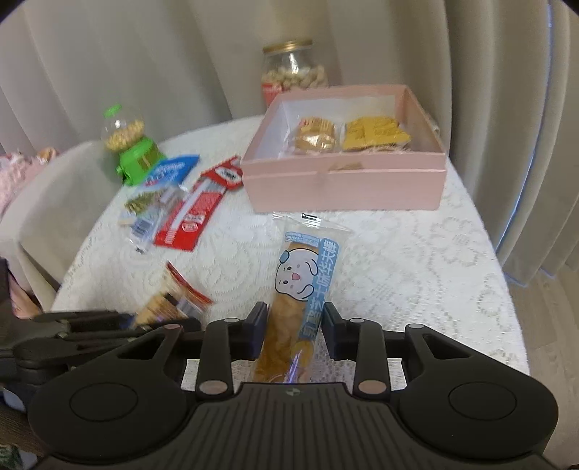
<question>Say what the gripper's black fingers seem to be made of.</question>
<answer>They seem to be made of black plastic or rubber.</answer>
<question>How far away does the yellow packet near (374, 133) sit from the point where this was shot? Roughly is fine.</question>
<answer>About 13in</answer>
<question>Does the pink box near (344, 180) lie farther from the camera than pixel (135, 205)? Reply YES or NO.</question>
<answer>NO</answer>
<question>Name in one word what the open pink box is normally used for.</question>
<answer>Storage</answer>
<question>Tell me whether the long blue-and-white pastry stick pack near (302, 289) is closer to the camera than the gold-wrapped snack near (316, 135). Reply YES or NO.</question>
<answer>YES</answer>
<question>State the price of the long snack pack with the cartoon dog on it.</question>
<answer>I can't tell its price from the photo.</answer>
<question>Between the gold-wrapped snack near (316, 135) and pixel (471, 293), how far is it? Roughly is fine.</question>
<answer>About 10in</answer>
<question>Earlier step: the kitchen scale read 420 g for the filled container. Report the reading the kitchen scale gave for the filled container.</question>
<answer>The kitchen scale read 420 g.</answer>
